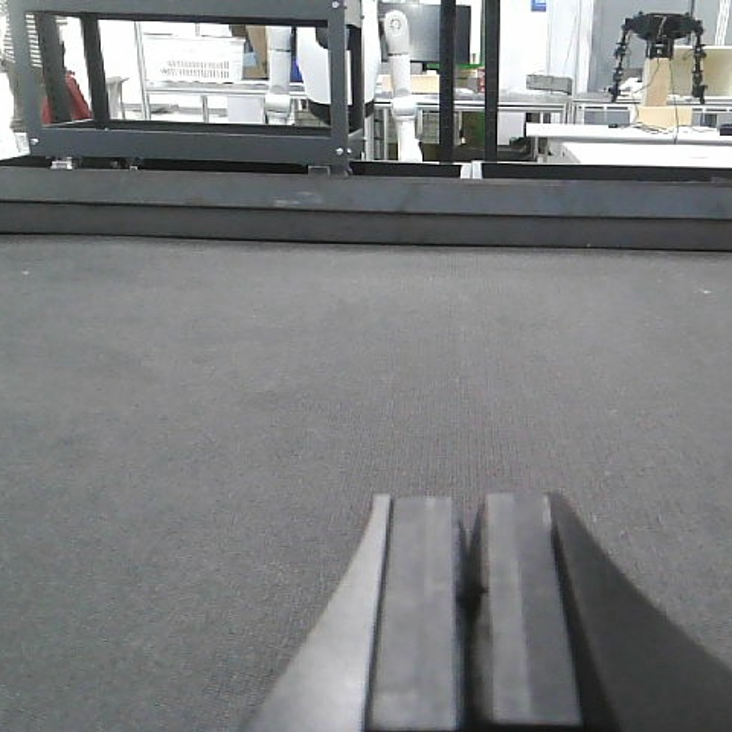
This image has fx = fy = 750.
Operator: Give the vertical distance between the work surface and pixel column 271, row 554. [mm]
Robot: 0 millimeters
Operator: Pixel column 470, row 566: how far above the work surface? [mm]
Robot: 162 millimeters
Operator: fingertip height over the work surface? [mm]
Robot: 153 millimeters
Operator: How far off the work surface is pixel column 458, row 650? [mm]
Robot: 165 millimeters
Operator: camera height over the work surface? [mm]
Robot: 225 millimeters
